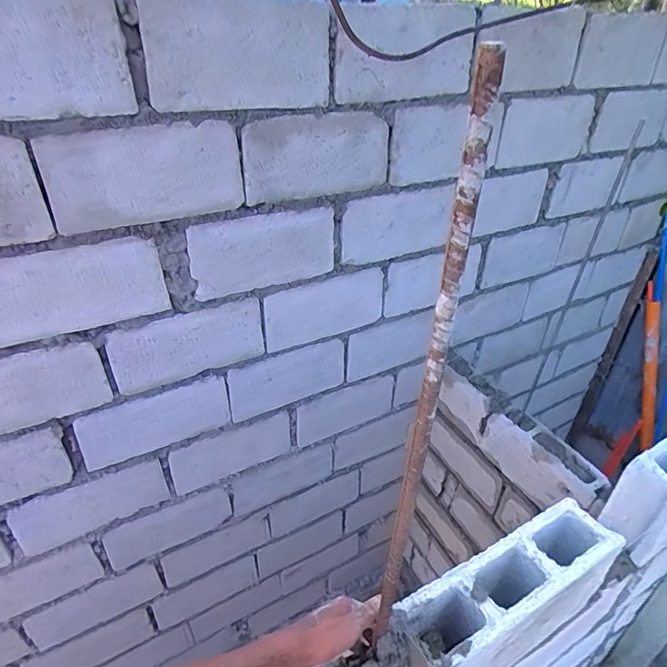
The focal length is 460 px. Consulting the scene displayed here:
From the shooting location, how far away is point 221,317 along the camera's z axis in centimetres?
123.8

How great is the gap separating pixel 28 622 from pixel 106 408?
83.1 centimetres

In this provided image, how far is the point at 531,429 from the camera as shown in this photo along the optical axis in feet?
4.825

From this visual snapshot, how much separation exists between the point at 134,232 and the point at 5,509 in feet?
2.727

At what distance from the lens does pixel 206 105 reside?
3.222ft

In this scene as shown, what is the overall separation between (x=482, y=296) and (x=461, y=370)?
0.292 m

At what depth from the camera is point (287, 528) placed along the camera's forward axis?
1.876 m

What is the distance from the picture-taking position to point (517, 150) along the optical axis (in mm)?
1462

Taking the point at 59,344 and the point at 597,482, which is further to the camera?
the point at 597,482

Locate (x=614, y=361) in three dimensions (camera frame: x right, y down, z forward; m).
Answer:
(1.528, 0.153, 2.513)

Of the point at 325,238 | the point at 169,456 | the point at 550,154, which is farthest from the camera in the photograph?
the point at 550,154

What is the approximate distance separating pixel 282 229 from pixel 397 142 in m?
0.393

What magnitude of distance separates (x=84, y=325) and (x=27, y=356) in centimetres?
14.3

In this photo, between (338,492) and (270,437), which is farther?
(338,492)

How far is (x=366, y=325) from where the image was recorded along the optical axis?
1.511 metres

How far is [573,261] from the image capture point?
1.905 meters

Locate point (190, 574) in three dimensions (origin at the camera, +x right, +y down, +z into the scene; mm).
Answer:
(-527, 890, 1707)

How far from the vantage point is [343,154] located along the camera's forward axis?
1170mm

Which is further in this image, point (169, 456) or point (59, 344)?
point (169, 456)

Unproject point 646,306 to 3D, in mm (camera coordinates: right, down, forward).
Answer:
(1566, -134, 2315)

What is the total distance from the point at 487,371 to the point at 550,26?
4.139ft

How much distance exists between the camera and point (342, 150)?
1162 mm

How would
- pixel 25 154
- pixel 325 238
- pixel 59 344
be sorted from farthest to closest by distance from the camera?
1. pixel 325 238
2. pixel 59 344
3. pixel 25 154
